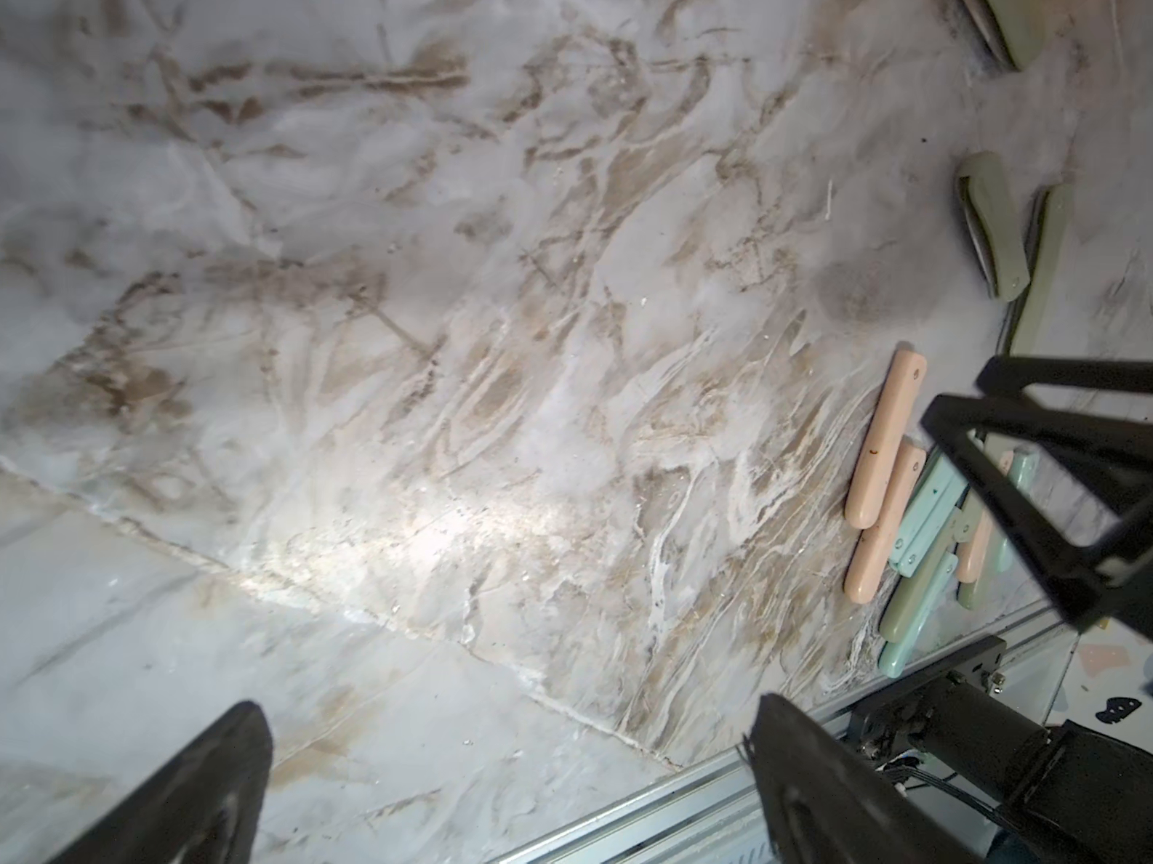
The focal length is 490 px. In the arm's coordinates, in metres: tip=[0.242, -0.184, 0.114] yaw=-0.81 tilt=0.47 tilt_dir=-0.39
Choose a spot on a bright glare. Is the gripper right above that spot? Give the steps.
Bright glare: at (395, 543)
Spot straight below the gripper: (395, 515)
Error right in the picture ≈ 0.000 m
Error up in the picture ≈ -0.011 m
Picture right, in the arm's axes = (cos(yaw), sin(yaw)) = (cos(-0.81), sin(-0.81)) = (0.689, -0.724)
Picture up, in the arm's axes = (-sin(yaw), cos(yaw)) = (0.724, 0.689)
Move = error right * picture right + error up * picture up = 0.000 * (0.689, -0.724) + (-0.011) * (0.724, 0.689) = (-0.008, -0.008) m
New position = tip + move = (0.242, -0.184) + (-0.008, -0.008) = (0.234, -0.192) m
Length of the move = sqrt((-0.008)^2 + (-0.008)^2) = 0.011 m
Lined up (within 0.02 m)? 0.011 < 0.02, so yes
